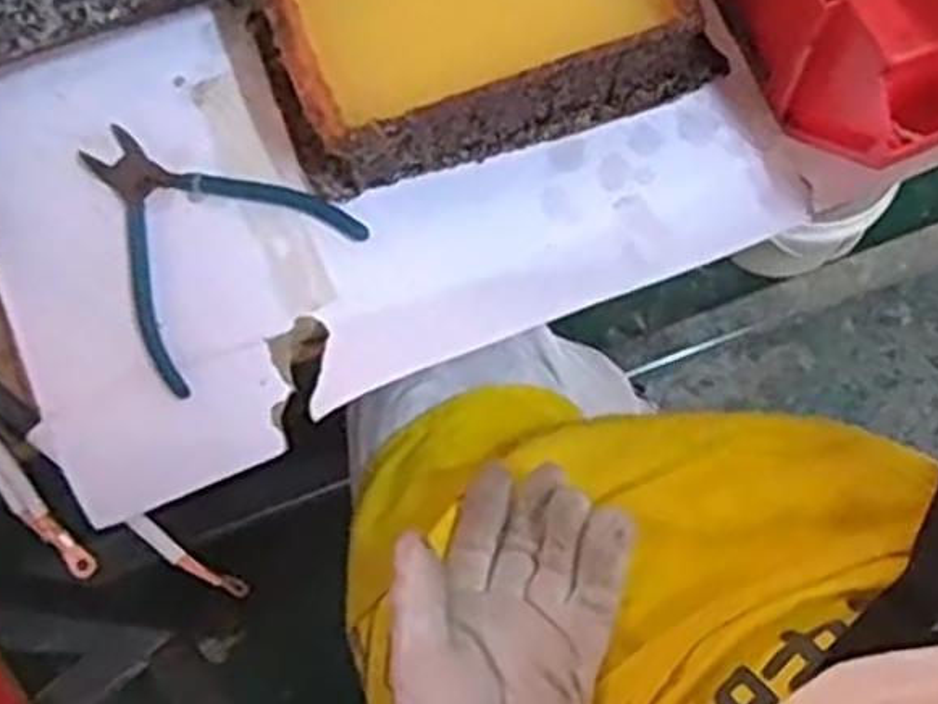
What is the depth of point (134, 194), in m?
0.582
